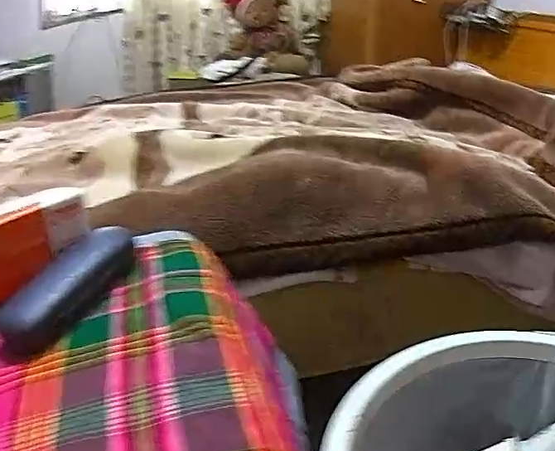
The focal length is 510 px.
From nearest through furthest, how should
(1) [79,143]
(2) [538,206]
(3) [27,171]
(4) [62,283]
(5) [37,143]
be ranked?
(4) [62,283] < (2) [538,206] < (3) [27,171] < (1) [79,143] < (5) [37,143]

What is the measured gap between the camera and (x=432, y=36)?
199.5cm

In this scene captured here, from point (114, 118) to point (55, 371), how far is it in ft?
4.420

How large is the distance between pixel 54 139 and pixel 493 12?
1.560 meters

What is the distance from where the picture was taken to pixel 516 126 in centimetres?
105.3

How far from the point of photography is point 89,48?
2511 mm

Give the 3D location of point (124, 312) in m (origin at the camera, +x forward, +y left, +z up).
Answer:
(0.363, 0.114, -0.058)

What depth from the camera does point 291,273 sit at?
0.655 metres

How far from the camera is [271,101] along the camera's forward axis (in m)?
1.598

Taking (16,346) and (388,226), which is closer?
(16,346)

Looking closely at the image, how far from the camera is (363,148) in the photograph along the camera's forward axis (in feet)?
2.531

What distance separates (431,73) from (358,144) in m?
0.646

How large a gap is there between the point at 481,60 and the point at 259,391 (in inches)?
77.26

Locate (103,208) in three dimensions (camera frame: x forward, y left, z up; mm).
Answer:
(690, 243, 36)

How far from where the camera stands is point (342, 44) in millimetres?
2338

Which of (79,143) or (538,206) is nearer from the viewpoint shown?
(538,206)

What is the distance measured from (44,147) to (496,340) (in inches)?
49.94

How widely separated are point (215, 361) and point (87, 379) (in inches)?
3.30

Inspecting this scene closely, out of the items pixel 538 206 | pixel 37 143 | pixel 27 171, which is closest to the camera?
pixel 538 206

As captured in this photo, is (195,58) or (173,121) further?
(195,58)

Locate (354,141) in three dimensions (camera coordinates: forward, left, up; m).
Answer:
(0.788, -0.113, 0.133)

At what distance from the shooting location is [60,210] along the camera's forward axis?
41.7 centimetres

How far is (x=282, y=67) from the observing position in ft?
8.155
